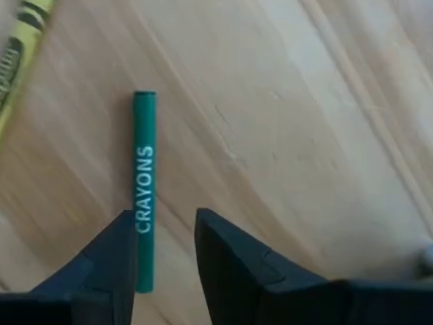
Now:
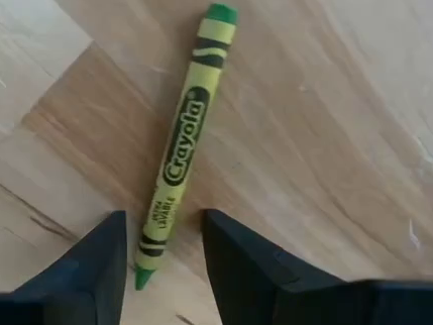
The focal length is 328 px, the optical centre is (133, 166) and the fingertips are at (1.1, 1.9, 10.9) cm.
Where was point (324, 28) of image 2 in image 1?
[132, 18]
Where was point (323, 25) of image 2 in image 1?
[131, 15]
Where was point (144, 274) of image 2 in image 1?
out of view
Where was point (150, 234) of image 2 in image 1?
out of view
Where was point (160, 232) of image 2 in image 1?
out of view
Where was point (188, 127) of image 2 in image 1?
[1, 69]
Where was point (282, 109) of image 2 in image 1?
[97, 80]
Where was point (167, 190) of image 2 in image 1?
out of view
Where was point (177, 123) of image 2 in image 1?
out of view
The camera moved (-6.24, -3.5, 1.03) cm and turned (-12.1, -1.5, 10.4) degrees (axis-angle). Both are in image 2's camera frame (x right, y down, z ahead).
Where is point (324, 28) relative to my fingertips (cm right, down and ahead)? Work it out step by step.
Same point in image 1: (132, 18)
Lens distortion: small
Without the rotation = (132, 18) rotated by (12.1, 1.5, -10.4) degrees = (104, -73)
Parallax in x = 104 − 324 = -220 px
Pixels from centre = 104 − 133 = -29 px
Depth = (focal length × move right − pixels from centre × move ahead) ÷ parallax = (328 × (-6.24) − (-29) × 1.03) ÷ (-220) = (-2046.72 − (-29.87)) ÷ (-220) = -2016.85 ÷ (-220) = 9.2 cm
Right of the camera = (x − centre x) × depth ÷ focal length = (324 − 133) × 9.2 ÷ 328 = 5.4 cm
Down from the camera = (y − centre y) × depth ÷ focal length = (28 − 166) × 9.2 ÷ 328 = -3.9 cm
From the fingertips = (right, down, depth) − fingertips = (5.4, -3.9, 9.2) − (1.1, 1.9, 10.9) = (4.3, -5.8, -1.7) cm
Would the fingertips close on that exact spot? no
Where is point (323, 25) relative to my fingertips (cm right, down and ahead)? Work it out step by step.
Same point in image 1: (131, 15)
Lens distortion: small
Without the rotation = (131, 15) rotated by (12.1, 1.5, -10.4) degrees = (102, -76)
Parallax in x = 102 − 323 = -221 px
Pixels from centre = 102 − 133 = -31 px
Depth = (focal length × move right − pixels from centre × move ahead) ÷ parallax = (328 × (-6.24) − (-31) × 1.03) ÷ (-221) = (-2046.72 − (-31.93)) ÷ (-221) = -2014.79 ÷ (-221) = 9.1 cm
Right of the camera = (x − centre x) × depth ÷ focal length = (323 − 133) × 9.1 ÷ 328 = 5.3 cm
Down from the camera = (y − centre y) × depth ÷ focal length = (25 − 166) × 9.1 ÷ 328 = -3.9 cm
From the fingertips = (right, down, depth) − fingertips = (5.3, -3.9, 9.1) − (1.1, 1.9, 10.9) = (4.2, -5.8, -1.8) cm
Would the fingertips close on that exact spot? no
